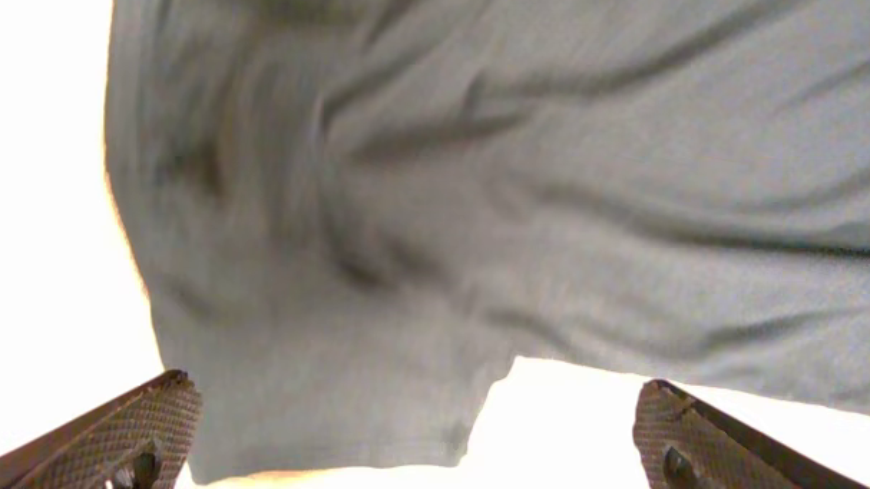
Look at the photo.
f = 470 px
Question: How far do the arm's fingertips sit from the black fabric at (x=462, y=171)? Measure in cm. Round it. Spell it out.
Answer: Twelve centimetres.

